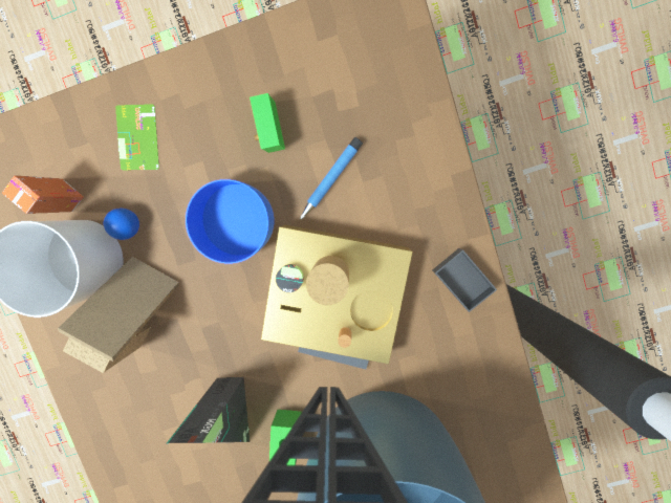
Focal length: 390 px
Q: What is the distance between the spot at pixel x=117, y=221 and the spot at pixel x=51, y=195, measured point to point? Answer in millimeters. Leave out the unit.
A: 82
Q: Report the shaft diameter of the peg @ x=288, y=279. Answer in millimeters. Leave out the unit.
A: 35
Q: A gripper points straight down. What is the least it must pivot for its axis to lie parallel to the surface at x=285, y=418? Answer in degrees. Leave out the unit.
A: 0
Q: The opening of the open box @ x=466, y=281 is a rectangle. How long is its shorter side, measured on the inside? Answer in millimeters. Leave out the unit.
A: 43
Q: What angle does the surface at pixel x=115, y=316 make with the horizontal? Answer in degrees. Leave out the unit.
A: 50
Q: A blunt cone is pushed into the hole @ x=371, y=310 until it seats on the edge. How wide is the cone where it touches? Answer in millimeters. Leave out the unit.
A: 55
